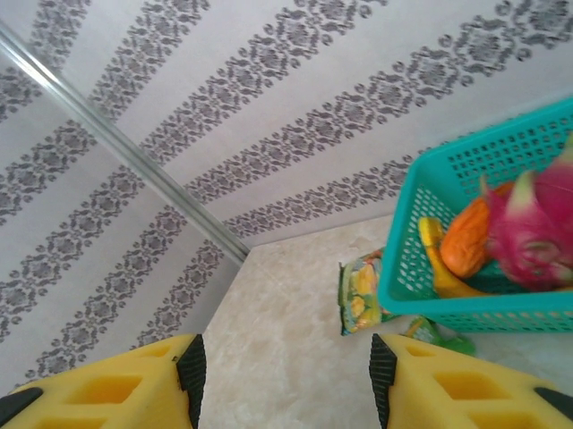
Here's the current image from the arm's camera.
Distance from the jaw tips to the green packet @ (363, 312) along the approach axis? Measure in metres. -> 0.315 m
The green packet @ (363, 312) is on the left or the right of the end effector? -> right
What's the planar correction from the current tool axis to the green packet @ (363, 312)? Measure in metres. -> 0.107 m to the right / 0.259 m down
